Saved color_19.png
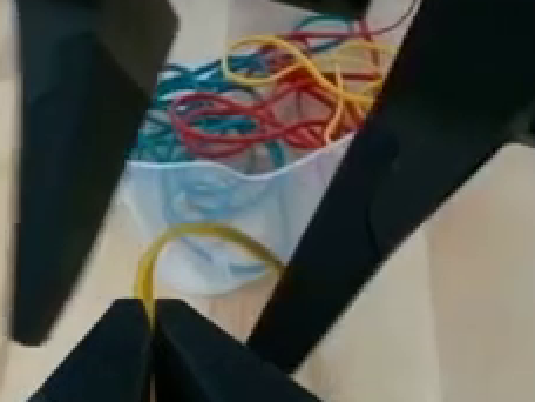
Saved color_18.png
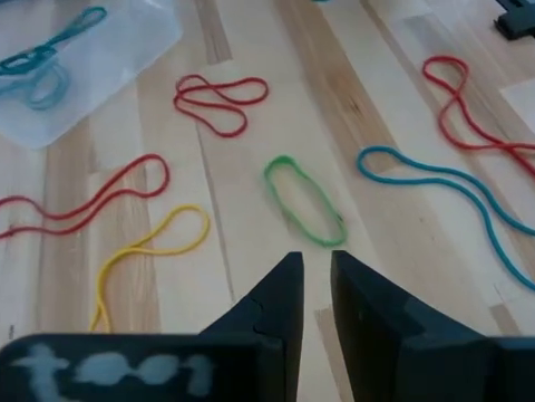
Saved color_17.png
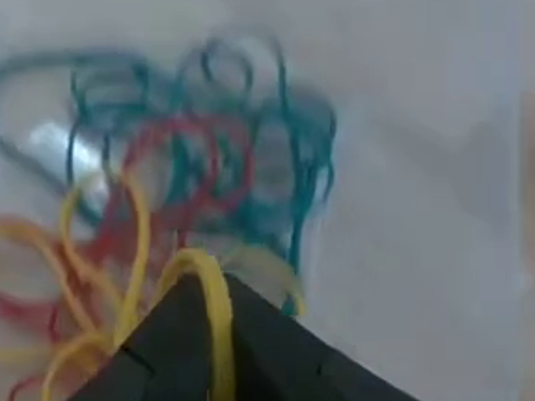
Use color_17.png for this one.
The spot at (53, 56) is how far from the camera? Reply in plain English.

Roughly 7.8 inches from the viewpoint.

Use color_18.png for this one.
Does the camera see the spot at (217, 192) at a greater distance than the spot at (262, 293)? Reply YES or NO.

YES

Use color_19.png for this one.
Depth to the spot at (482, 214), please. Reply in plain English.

Approximately 12.4 inches.

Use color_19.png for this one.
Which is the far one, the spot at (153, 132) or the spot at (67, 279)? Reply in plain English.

The spot at (153, 132) is farther.

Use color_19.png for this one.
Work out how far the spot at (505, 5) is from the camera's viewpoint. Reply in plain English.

Somewhere near 3.9 inches.

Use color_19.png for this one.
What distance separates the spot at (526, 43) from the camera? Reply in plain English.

Estimated at 4.0 inches.

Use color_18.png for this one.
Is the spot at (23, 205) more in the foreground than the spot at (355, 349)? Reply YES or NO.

NO

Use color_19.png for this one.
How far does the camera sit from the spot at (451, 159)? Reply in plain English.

Roughly 4.3 inches from the viewpoint.

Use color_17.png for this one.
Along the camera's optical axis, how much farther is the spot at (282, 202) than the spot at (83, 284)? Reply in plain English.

My estimate is 1.3 inches.

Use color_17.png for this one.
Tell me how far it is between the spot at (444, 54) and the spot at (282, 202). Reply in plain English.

The distance is about 3.8 inches.

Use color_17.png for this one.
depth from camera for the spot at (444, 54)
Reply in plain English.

10.1 inches from the camera.

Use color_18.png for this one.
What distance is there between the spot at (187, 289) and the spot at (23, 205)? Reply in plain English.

approx 6.0 inches

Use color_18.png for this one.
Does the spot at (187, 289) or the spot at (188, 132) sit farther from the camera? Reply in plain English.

The spot at (188, 132) is farther.

